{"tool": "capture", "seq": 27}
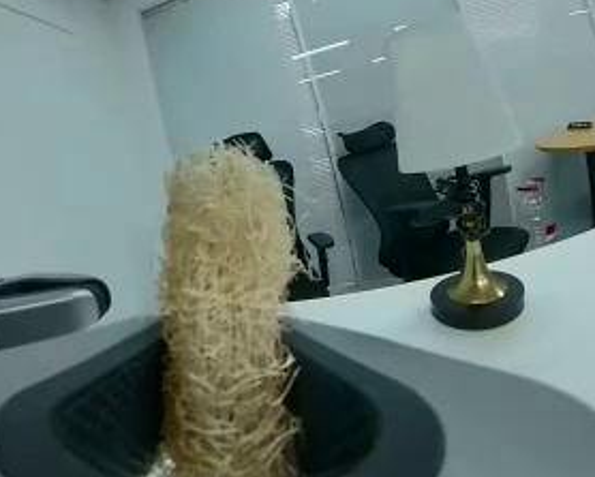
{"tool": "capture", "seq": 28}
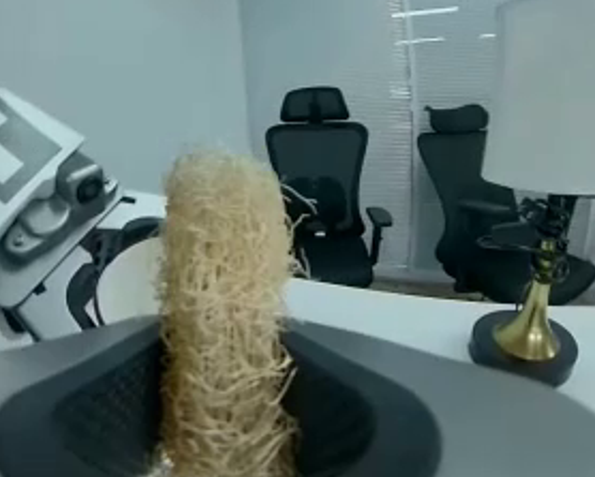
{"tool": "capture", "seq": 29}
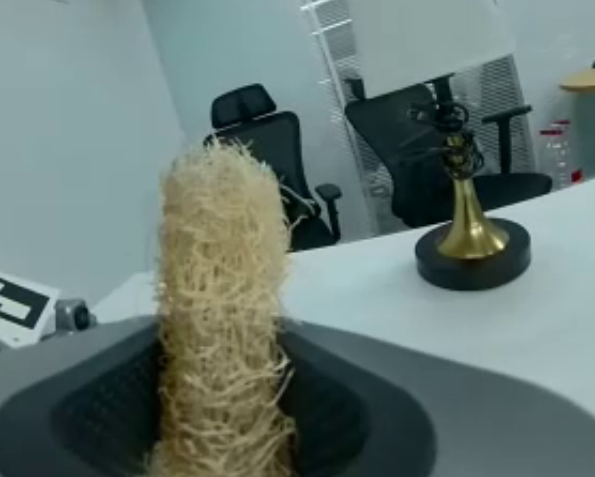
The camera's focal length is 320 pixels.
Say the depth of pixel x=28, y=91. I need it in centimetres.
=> 114.0 centimetres
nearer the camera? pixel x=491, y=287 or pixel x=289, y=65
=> pixel x=491, y=287
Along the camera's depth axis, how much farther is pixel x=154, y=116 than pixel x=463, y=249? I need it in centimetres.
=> 170.4 centimetres
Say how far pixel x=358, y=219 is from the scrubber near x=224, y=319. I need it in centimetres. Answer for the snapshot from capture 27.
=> 215.2 centimetres
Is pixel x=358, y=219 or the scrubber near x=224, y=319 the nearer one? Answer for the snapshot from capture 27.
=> the scrubber near x=224, y=319
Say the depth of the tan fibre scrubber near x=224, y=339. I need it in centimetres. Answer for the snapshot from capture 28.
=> 9.2 centimetres
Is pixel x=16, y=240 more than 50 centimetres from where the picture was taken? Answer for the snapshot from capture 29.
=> yes
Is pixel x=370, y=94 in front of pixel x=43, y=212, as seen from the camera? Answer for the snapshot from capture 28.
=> no
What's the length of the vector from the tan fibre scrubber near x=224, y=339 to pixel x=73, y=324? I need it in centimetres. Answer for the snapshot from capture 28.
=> 9.3 centimetres
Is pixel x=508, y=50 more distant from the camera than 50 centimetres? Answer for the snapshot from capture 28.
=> no
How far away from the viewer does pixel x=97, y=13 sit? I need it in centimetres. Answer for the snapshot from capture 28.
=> 112.9 centimetres
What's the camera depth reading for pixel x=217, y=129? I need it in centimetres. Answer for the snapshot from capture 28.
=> 218.5 centimetres
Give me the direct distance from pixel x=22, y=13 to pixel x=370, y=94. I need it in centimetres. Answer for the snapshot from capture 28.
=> 192.3 centimetres
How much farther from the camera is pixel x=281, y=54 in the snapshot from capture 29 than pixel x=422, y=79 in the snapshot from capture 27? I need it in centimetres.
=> 148.5 centimetres
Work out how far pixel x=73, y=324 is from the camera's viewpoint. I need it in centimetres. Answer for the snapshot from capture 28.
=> 13.2 centimetres
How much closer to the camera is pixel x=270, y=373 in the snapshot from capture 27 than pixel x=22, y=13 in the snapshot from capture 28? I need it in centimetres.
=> 70.6 centimetres
